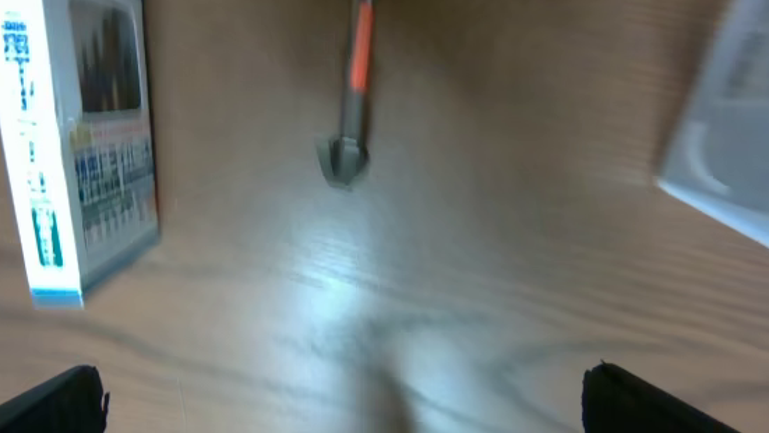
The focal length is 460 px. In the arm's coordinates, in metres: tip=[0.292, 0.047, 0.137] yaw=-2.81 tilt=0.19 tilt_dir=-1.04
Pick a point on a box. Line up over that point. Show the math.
Box: at (59, 18)
Going straight down, the gripper lands at: (368, 215)
Error right in the picture ≈ -0.113 m
Error up in the picture ≈ 0.086 m
Picture right, in the arm's axes = (cos(yaw), sin(yaw)) = (cos(-2.81), sin(-2.81)) = (-0.946, -0.326)
Picture up, in the arm's axes = (-sin(yaw), cos(yaw)) = (0.326, -0.946)
Move = error right × picture right + error up × picture up = -0.113 × (-0.946, -0.326) + 0.086 × (0.326, -0.946) = (0.135, -0.045) m
Goal = tip + move = (0.292, 0.047) + (0.135, -0.045) = (0.427, 0.002) m
Length of the move = √(0.135² + (-0.045)²) = 0.142 m
Lined up to begin with (within 0.02 m)? 0.142 ≥ 0.02, so no
